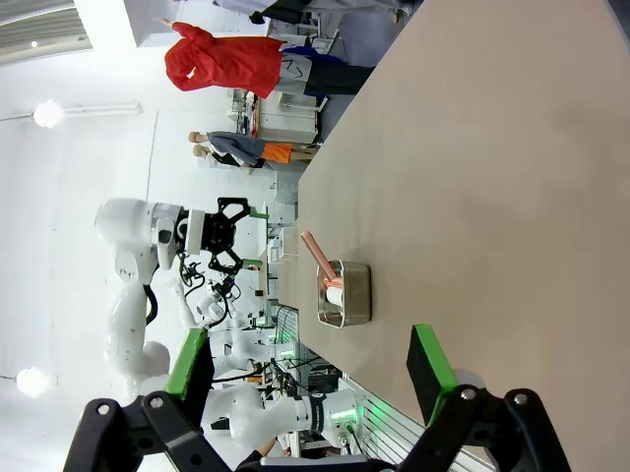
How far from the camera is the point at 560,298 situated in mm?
237

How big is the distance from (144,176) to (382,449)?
5013 mm

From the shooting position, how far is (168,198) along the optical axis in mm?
4868

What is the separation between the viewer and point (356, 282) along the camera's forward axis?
607mm

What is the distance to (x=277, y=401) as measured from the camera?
0.999 m

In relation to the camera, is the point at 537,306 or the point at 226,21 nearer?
the point at 537,306

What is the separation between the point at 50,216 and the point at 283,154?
3.579 m

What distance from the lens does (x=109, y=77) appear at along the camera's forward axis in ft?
13.712

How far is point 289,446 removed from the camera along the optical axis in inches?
84.82

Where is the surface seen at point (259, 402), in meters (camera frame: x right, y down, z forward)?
(-0.168, 0.477, 0.980)

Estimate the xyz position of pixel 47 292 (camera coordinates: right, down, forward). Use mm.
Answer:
(-3876, 730, 4099)

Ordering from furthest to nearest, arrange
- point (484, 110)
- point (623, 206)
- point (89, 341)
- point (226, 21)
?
1. point (89, 341)
2. point (226, 21)
3. point (484, 110)
4. point (623, 206)

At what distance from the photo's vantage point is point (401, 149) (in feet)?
1.706

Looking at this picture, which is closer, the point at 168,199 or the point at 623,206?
the point at 623,206

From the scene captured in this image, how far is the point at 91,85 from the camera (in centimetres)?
420.3

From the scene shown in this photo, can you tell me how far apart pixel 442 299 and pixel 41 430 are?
19.896 ft

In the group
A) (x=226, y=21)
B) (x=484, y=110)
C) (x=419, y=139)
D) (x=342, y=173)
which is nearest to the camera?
(x=484, y=110)

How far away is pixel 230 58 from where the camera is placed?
2.134 m

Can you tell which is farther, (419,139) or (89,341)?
(89,341)

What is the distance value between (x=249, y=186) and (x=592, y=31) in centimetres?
525.8

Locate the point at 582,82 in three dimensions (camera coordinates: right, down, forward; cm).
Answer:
(20.8, -12.5, 20.3)

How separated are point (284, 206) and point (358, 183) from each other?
4.336m

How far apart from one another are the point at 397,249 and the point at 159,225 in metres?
0.411
